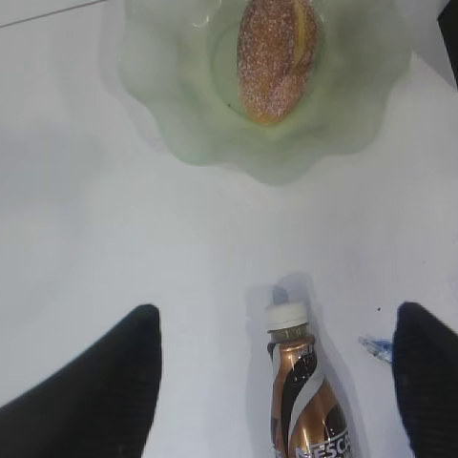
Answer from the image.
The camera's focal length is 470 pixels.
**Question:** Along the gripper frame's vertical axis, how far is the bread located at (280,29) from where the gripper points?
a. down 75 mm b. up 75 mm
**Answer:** b. up 75 mm

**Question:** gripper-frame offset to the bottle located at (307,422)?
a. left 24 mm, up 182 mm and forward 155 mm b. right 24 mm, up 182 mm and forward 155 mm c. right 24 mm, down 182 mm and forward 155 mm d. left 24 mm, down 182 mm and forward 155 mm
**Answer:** c. right 24 mm, down 182 mm and forward 155 mm

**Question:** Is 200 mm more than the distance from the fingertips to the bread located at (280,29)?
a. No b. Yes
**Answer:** a. No

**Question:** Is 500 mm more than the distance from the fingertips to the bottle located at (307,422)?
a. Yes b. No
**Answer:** a. Yes

